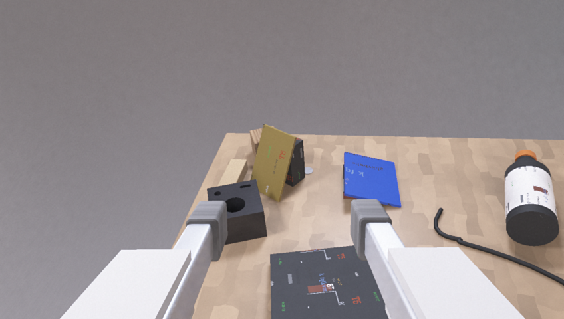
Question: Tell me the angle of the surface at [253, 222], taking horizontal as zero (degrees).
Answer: 90°.

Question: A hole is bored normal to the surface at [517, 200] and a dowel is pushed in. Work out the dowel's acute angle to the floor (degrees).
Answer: 47°.

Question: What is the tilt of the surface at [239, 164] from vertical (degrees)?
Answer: 90°.

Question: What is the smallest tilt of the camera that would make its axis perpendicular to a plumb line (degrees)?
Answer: 36°.

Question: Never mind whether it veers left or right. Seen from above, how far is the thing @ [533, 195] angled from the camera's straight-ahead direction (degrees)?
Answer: 24°.

